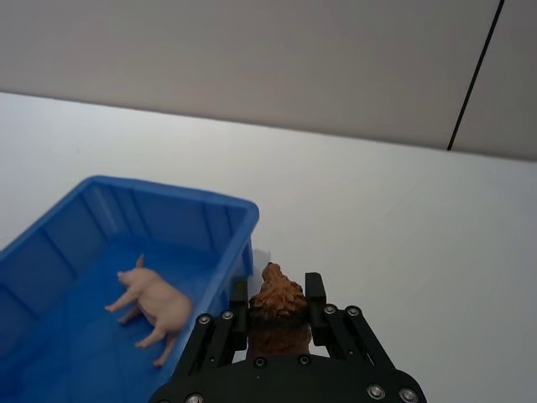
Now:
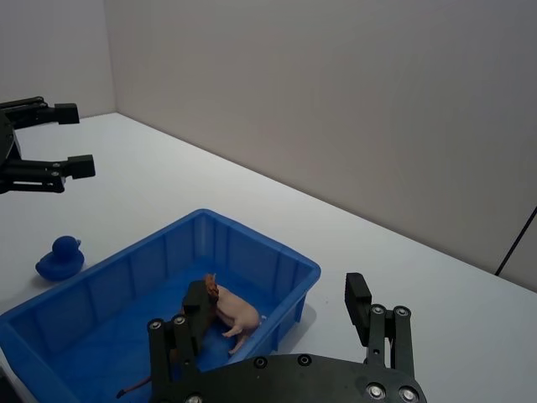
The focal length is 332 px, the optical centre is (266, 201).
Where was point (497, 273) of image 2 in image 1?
[449, 146]
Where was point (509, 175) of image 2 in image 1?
[444, 29]
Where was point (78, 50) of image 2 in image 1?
out of view
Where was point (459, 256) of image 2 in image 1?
[407, 141]
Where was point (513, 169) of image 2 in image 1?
[446, 20]
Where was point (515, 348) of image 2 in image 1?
[485, 221]
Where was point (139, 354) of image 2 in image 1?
[58, 389]
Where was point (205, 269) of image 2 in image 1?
[126, 249]
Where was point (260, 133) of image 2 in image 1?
[149, 63]
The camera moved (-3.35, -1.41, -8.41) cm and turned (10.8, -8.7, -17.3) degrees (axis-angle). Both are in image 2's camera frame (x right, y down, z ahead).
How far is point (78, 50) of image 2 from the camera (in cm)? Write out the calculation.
Match in image 1: out of view, so can't triangulate
Depth by eye ≈ 80.8 cm
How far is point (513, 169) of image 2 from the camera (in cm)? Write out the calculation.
Match in image 1: (446, 20)
Lens distortion: small
Corrected for the turn = (446, 20) rotated by (-10.8, 8.7, 17.3) degrees = (542, 148)
Shift in x = 542 - 513 = 29 px
Pixels from centre = 542 - 266 = 276 px
Depth = (focal length × move right - pixels from centre × move ahead) / shift = (332 × (-3.35) - 276 × (-8.41)) / 29 = (-1112.2 - (-2321.16)) / 29 = 1208.96 / 29 = 41.7 cm
